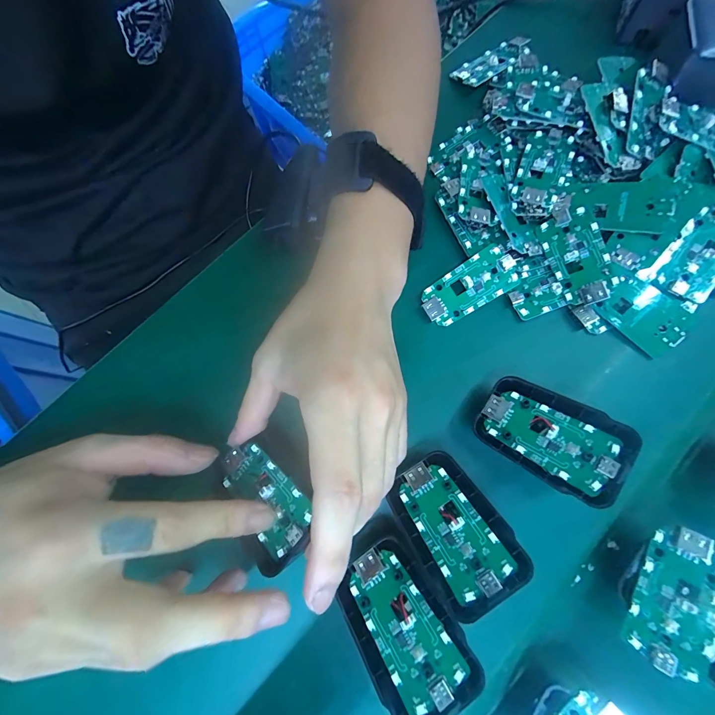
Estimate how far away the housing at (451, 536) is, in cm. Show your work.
Edges: (412, 464), (502, 602)
Actual size ≈ 8.3 cm
Size in pixels = √((502 − 412)² + (602 − 464)²) = 165 px
Focal length ≈ 340 px
Distance from the camera = focal length × actual size ÷ size in pixels = 340 × 8.3 ÷ 165 = 17.1 cm
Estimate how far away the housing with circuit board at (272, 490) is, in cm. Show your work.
Edges: (231, 447), (282, 571)
Actual size ≈ 7.2 cm
Size in pixels = √((282 − 231)² + (571 − 447)²) = 134 px
Distance from the camera = focal length × actual size ÷ size in pixels = 340 × 7.2 ÷ 134 = 18.3 cm
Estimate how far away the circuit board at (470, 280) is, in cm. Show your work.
Edges: (428, 319), (521, 258)
Actual size ≈ 7.3 cm
Size in pixels = √((521 − 428)² + (319 − 258)²) = 111 px
Distance from the camera = focal length × actual size ÷ size in pixels = 340 × 7.3 ÷ 111 = 22.4 cm
